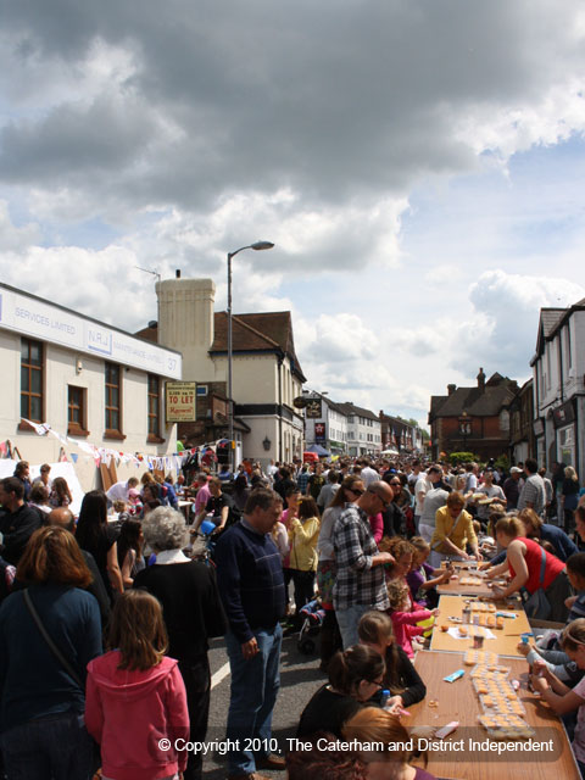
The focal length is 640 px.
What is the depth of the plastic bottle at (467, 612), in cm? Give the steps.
Edge pixels: (467, 601), (467, 624)
Physical span ≈ 22.5 cm
Span in pixels = 624 - 601 = 23 px
Distance = focal length · physical span / span in pixels = 640 · 22.5 / 23 = 626.1 cm
